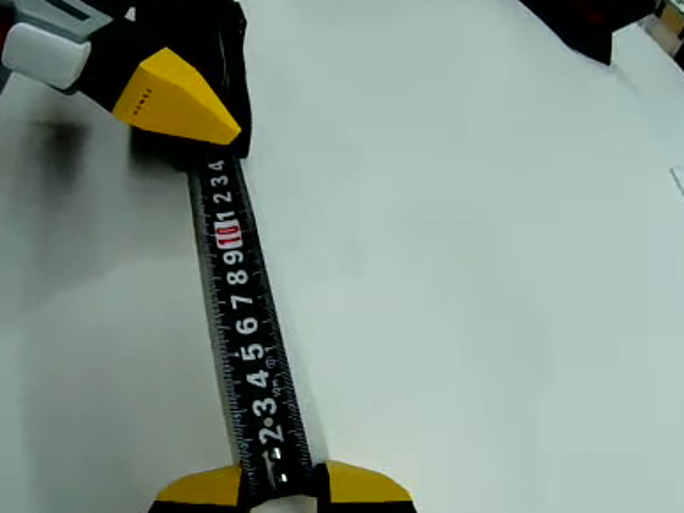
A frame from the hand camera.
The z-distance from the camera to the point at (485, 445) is 12.8 centimetres.
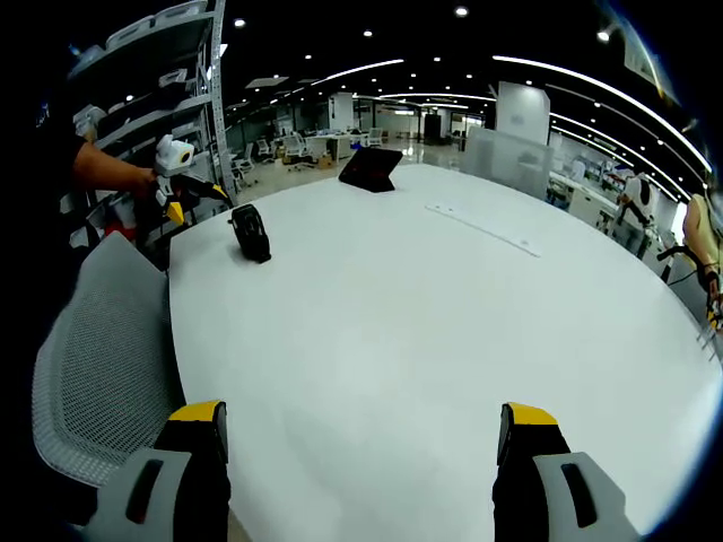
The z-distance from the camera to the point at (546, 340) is 22.2 centimetres.
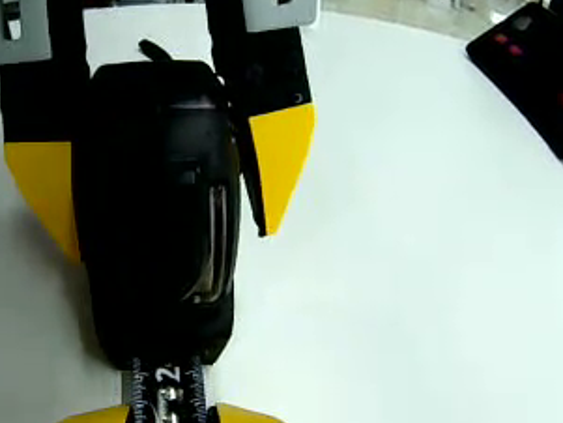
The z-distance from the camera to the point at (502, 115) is 34.8 centimetres.
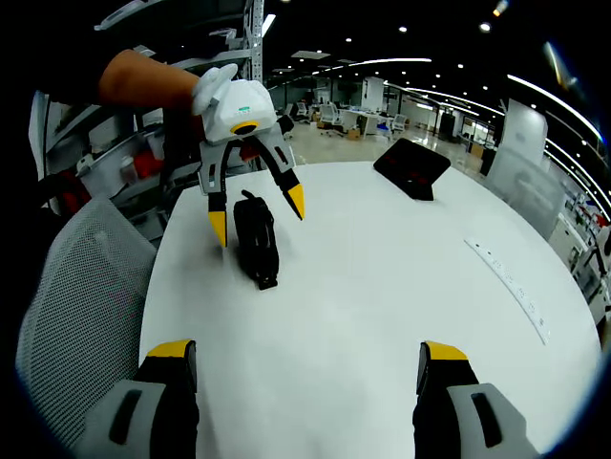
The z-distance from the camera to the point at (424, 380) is 7.0 centimetres.
